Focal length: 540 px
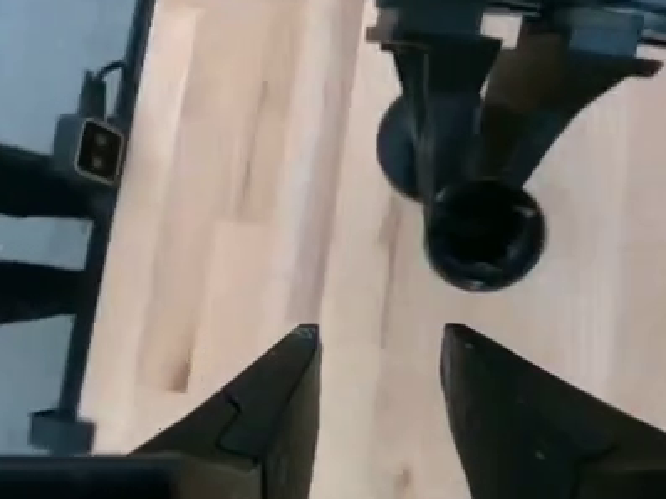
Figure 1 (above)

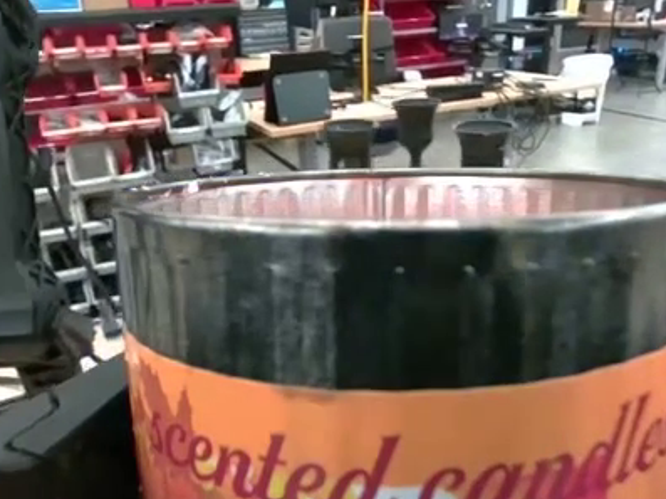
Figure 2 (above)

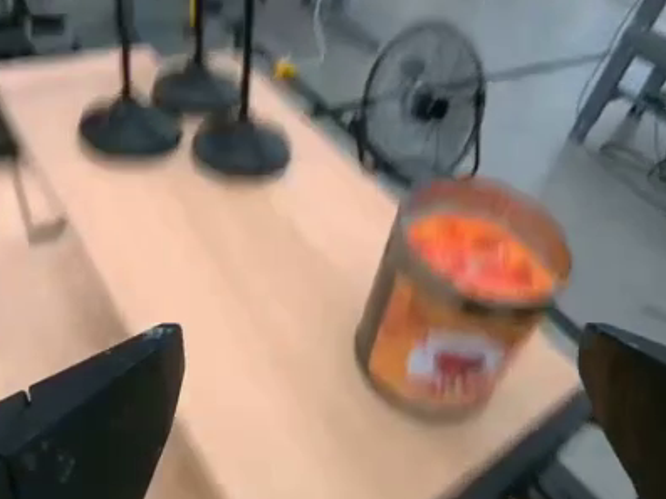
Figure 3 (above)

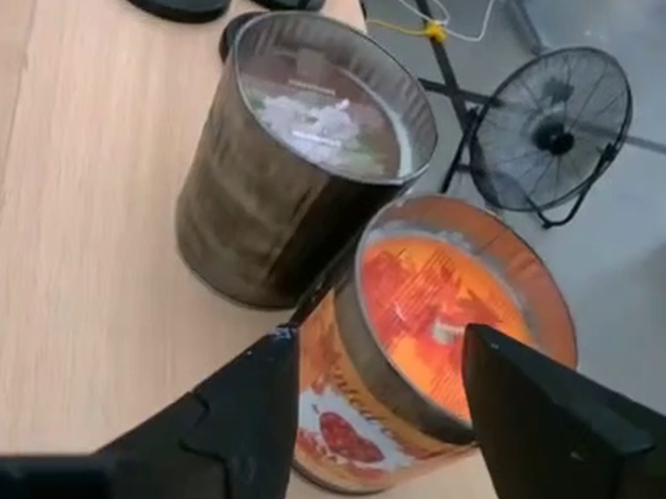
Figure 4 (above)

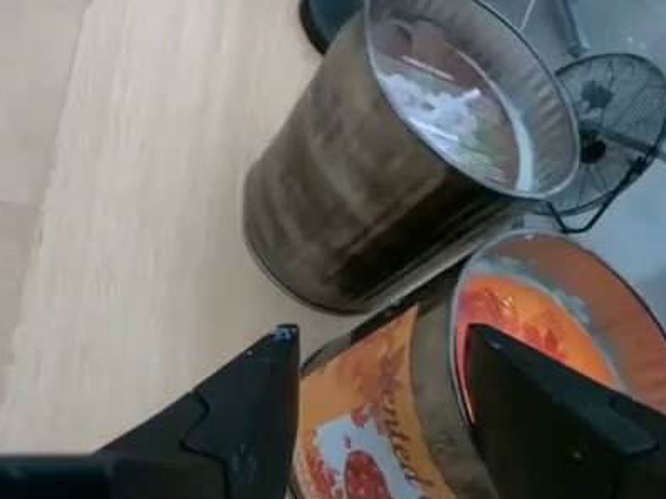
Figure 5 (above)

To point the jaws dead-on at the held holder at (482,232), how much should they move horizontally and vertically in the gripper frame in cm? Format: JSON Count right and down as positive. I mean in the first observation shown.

{"right_cm": 3.5, "down_cm": -0.5}

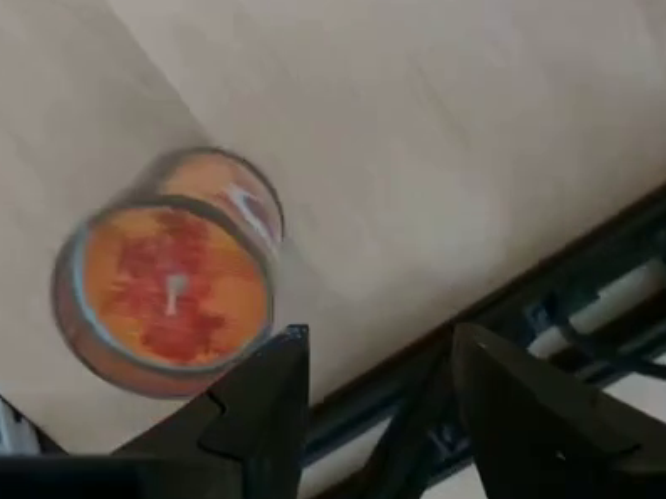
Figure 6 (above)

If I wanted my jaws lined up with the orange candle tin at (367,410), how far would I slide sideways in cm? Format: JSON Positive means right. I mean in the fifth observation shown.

{"right_cm": -0.1}

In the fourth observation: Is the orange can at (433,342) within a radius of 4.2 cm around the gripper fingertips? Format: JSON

{"estimate": false}

